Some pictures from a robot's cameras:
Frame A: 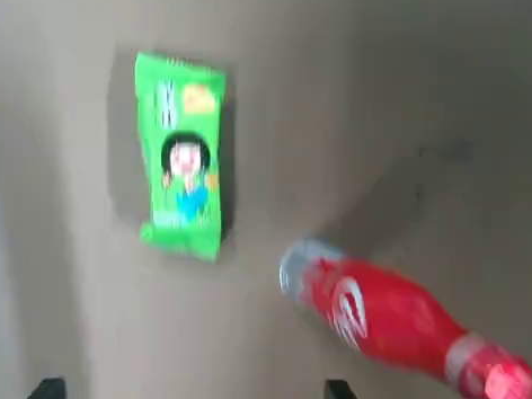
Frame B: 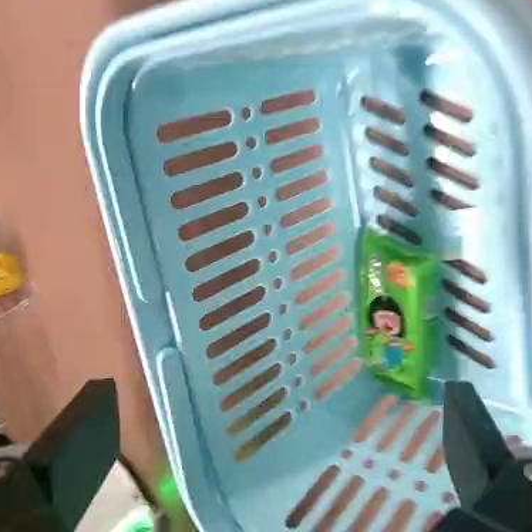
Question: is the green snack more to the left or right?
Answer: right

